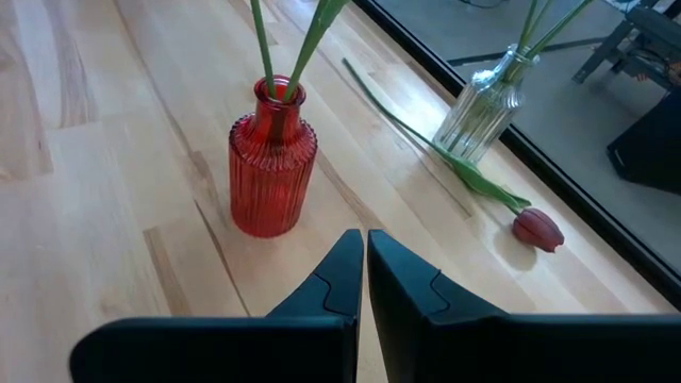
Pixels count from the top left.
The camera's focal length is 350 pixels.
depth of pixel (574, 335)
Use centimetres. 3.5
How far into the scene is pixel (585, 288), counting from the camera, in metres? 0.324
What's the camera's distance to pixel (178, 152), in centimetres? 31.2
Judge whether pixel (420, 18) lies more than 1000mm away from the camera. yes
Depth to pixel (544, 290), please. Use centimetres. 31.3
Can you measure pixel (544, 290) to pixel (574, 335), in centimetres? 33.2
